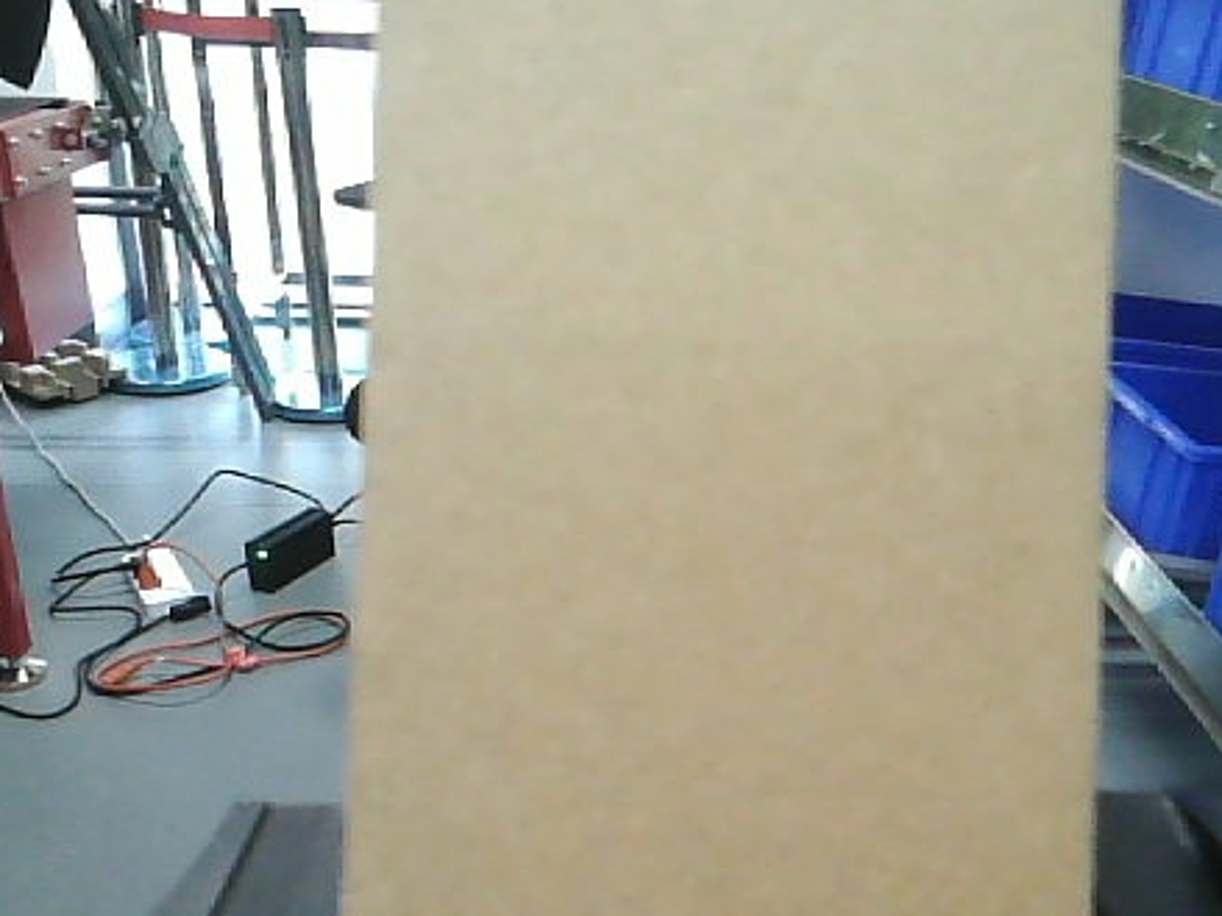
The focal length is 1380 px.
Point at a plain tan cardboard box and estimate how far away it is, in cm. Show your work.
Position in the image: (727, 561)
Edge pixels: (362, 545), (1097, 568)
Apparent size = √((1097 − 362)² + (568 − 545)²) = 735 px
Actual size ≈ 4.5 cm
Distance = focal length × actual size ÷ apparent size = 1380 × 4.5 ÷ 735 = 8.4 cm
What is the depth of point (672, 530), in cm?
8.4
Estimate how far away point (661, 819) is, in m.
0.084
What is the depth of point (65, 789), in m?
1.810
